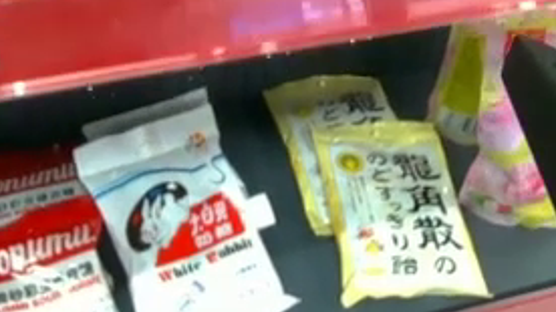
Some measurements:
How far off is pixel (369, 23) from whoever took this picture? Roughly 26.3 centimeters.
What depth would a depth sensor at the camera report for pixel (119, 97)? Roughly 68.8 centimeters.
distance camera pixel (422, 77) Roughly 79.6 centimeters.
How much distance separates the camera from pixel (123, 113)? Roughly 69.7 centimeters.
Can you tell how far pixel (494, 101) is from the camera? Roughly 59.1 centimeters.
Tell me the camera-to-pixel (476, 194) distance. Roughly 67.5 centimeters.
